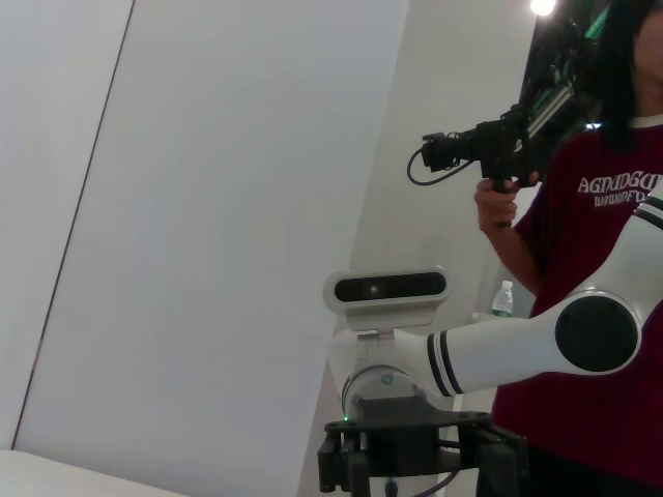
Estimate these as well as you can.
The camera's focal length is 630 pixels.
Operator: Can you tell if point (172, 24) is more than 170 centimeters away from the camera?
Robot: no
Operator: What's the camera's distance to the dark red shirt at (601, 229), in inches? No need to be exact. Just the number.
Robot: 42
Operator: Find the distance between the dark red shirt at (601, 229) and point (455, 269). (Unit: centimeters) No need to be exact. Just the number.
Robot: 95
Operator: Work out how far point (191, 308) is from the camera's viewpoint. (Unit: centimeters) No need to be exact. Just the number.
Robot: 90
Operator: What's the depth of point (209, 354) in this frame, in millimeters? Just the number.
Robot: 903
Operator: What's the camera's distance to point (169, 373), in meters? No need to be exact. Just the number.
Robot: 0.89
